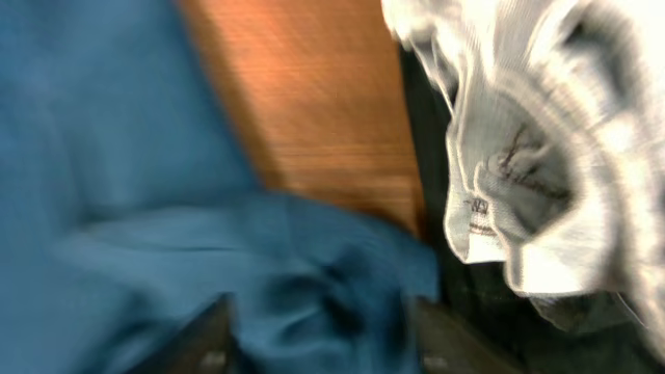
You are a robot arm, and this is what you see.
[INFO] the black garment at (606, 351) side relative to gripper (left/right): right
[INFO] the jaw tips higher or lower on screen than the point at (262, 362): higher
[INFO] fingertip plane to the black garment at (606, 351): 23 mm
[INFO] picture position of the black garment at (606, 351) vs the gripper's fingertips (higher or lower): lower
